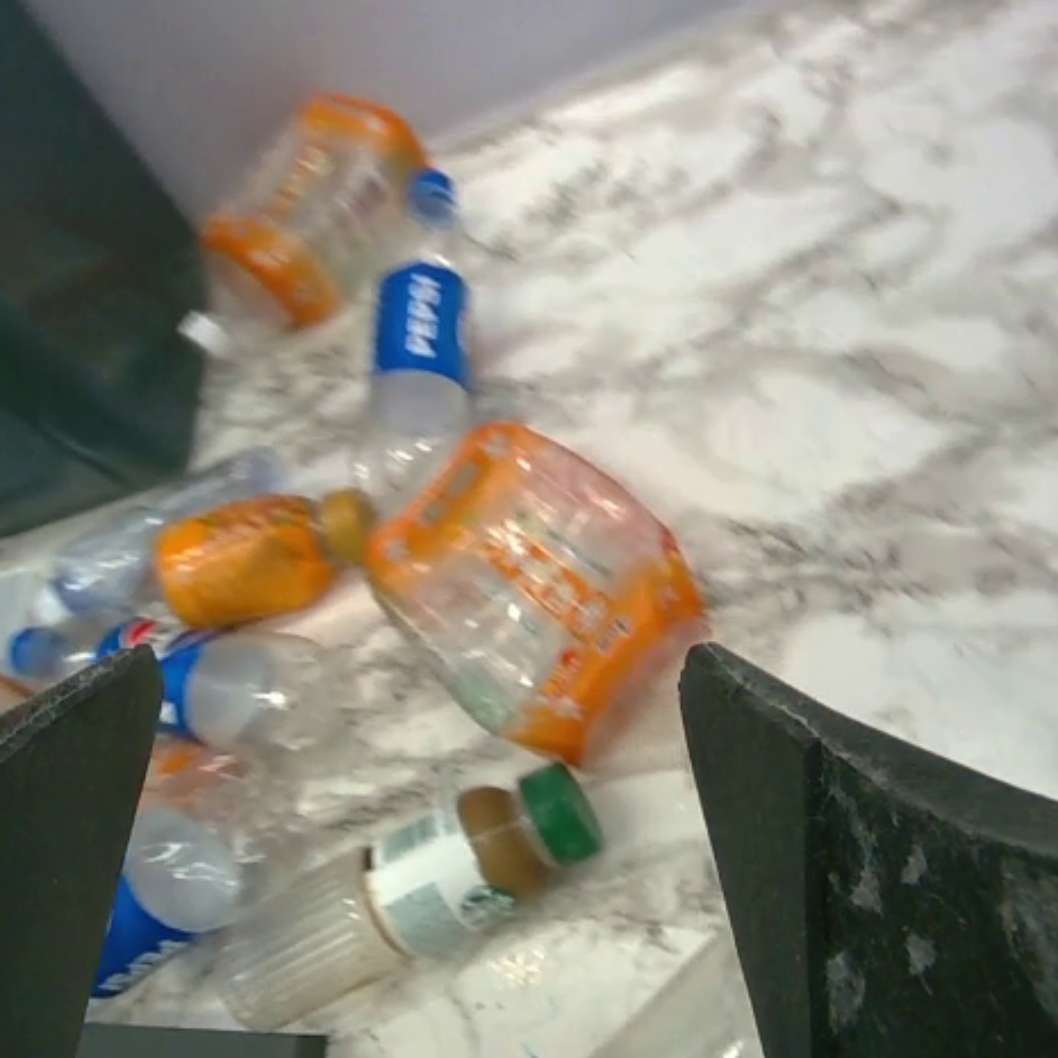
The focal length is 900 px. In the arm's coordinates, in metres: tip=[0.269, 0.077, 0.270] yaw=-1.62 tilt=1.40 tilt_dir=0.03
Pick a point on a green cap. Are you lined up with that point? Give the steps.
Green cap: pixel (558, 806)
Going straight down, the gripper lands at: (702, 888)
Error right in the image ≈ -0.044 m
Error up in the image ≈ 0.028 m
Image right, in the arm's axes = (cos(yaw), sin(yaw)) = (cos(-1.62), sin(-1.62)) = (-0.049, -0.999)
Image up, in the arm's axes = (-sin(yaw), cos(yaw)) = (0.999, -0.049)
Move = error right × image right + error up × image up = -0.044 × (-0.049, -0.999) + 0.028 × (0.999, -0.049) = (0.030, 0.043) m
Goal = tip + move = (0.269, 0.077) + (0.030, 0.043) = (0.299, 0.120) m
Length of the move = √(0.030² + 0.043²) = 0.052 m
Lined up (within 0.02 m)? 0.052 ≥ 0.02, so no
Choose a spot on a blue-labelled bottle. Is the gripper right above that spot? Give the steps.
Blue-labelled bottle: pixel (415, 426)
Going straight down, the gripper lands at: (702, 888)
Error right in the image ≈ -0.102 m
Error up in the image ≈ 0.222 m
Image right, in the arm's axes = (cos(yaw), sin(yaw)) = (cos(-1.62), sin(-1.62)) = (-0.049, -0.999)
Image up, in the arm's axes = (-sin(yaw), cos(yaw)) = (0.999, -0.049)
Move = error right × image right + error up × image up = -0.102 × (-0.049, -0.999) + 0.222 × (0.999, -0.049) = (0.227, 0.091) m
Goal = tip + move = (0.269, 0.077) + (0.227, 0.091) = (0.496, 0.168) m
Length of the move = √(0.227² + 0.091²) = 0.245 m
Lined up (within 0.02 m)? 0.245 ≥ 0.02, so no
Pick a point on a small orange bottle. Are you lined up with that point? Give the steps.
Small orange bottle: pixel (253, 558)
Going straight down, the gripper lands at: (702, 888)
Error right in the image ≈ -0.197 m
Error up in the image ≈ 0.169 m
Image right, in the arm's axes = (cos(yaw), sin(yaw)) = (cos(-1.62), sin(-1.62)) = (-0.049, -0.999)
Image up, in the arm's axes = (-sin(yaw), cos(yaw)) = (0.999, -0.049)
Move = error right × image right + error up × image up = -0.197 × (-0.049, -0.999) + 0.169 × (0.999, -0.049) = (0.178, 0.189) m
Goal = tip + move = (0.269, 0.077) + (0.178, 0.189) = (0.447, 0.266) m
Length of the move = √(0.178² + 0.189²) = 0.260 m
Lined up (within 0.02 m)? 0.260 ≥ 0.02, so no
